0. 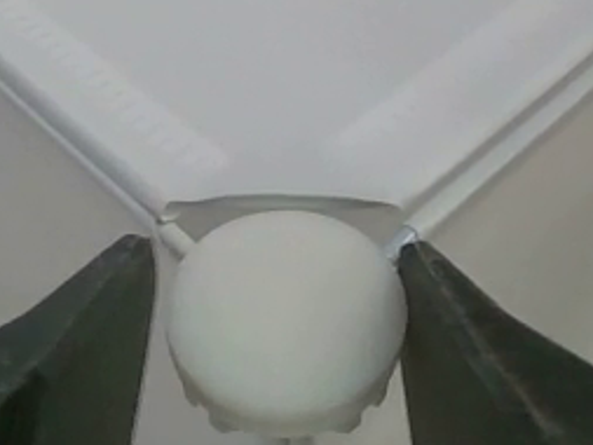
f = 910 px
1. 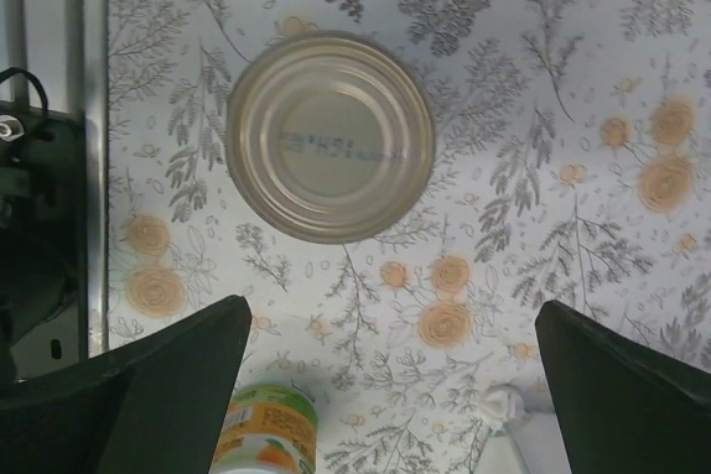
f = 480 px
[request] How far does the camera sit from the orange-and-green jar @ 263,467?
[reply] about 28.4 centimetres
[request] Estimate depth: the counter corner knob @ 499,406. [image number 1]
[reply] about 37.1 centimetres
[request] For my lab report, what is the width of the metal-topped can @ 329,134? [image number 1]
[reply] about 8.2 centimetres
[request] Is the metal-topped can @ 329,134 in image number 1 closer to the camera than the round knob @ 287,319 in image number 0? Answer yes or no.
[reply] no
